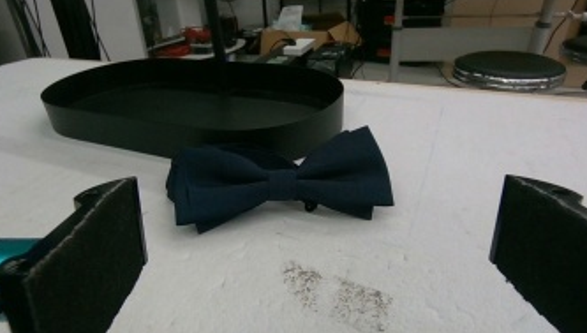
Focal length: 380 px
> Verify: the spot at <411, 134> has smaller depth from the camera than the spot at <383, 43>.
Yep
> Can you see the black oval tray?
Yep
> How far is the spot at <97, 129> from where the picture was taken? Measure in cm. Roughly is fine. Digits only.
31
